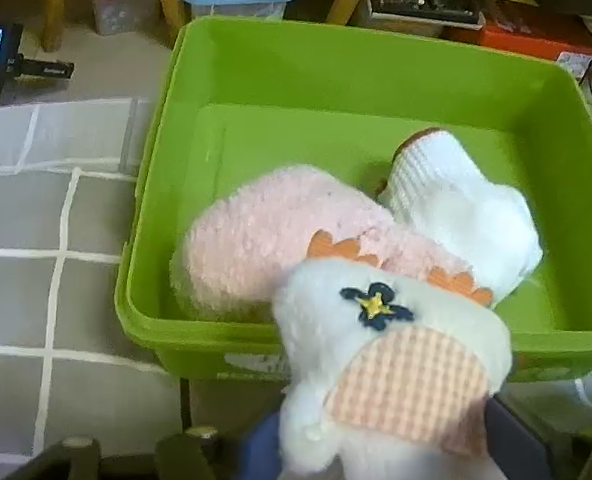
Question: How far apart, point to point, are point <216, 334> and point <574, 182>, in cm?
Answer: It comes to 23.4 cm.

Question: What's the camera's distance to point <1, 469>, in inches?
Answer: It's roughly 8.5 in from the lens.

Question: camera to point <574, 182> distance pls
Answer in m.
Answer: It's about 0.313 m away.

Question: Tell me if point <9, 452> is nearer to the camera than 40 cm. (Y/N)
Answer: Y

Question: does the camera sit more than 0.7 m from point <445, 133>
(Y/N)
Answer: N

